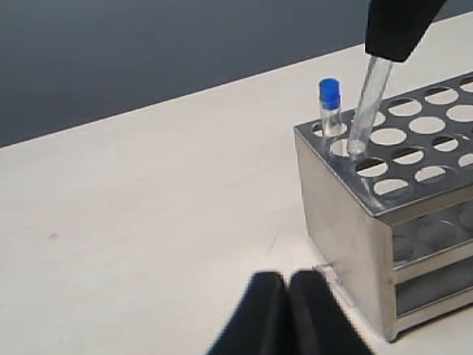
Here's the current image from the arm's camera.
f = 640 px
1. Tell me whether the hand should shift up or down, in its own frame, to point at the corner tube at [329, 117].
down
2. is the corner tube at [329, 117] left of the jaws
no
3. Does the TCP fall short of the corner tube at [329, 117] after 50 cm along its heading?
no
